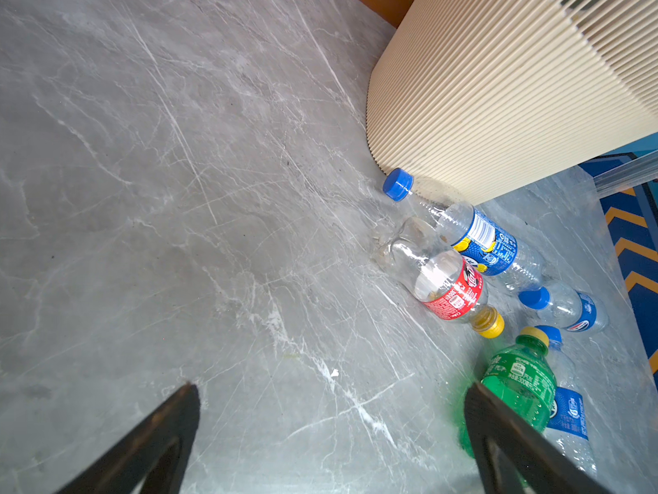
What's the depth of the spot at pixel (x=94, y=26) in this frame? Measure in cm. 23.3 centimetres
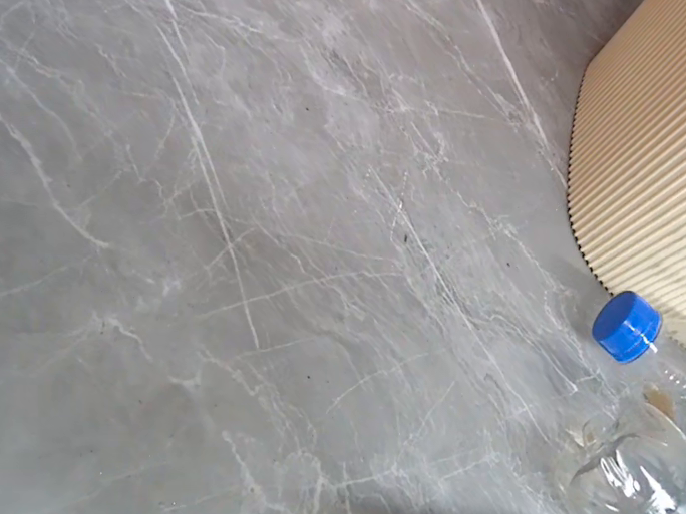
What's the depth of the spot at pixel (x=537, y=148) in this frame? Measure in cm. 40.2 centimetres
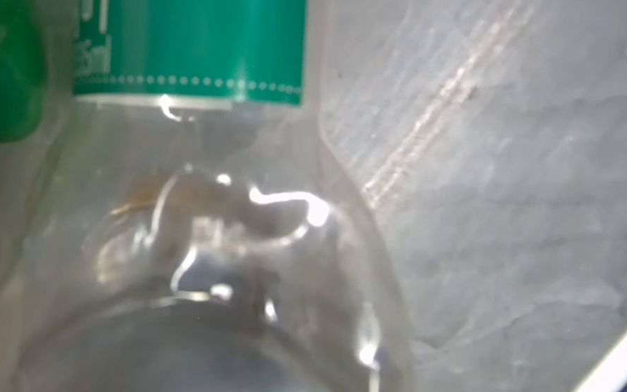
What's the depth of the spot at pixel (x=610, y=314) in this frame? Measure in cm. 13.1 centimetres
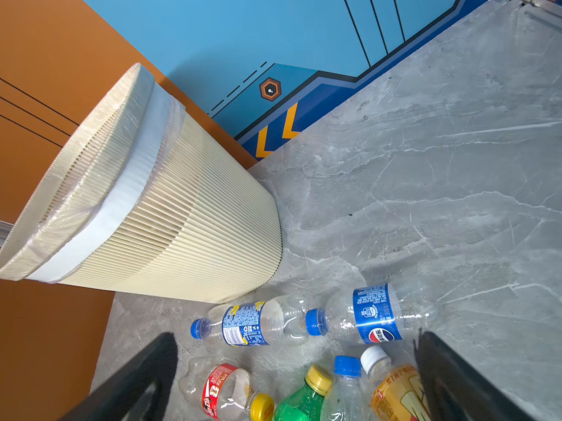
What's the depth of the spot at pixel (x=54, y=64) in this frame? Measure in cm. 42.3 centimetres
